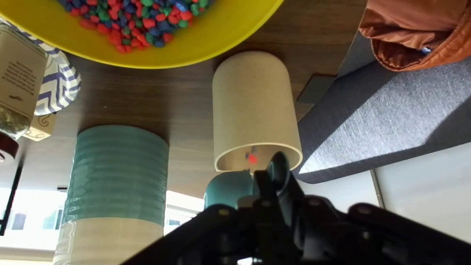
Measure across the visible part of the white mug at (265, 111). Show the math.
Real size ~ 7.7 cm
Edge pixels: (213, 113), (294, 110)
Apparent size = sqrt((294 - 213)**2 + (113 - 110)**2) = 81 px
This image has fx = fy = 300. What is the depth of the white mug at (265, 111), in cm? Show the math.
Distance from the camera = focal length * real size / apparent size = 300 * 7.7 / 81 = 28.5 cm
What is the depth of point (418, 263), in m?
0.103
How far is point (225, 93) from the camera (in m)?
0.286
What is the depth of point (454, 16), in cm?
53.8
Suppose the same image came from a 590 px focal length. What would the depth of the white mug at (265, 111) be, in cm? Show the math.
Distance from the camera = focal length * real size / apparent size = 590 * 7.7 / 81 = 56.1 cm
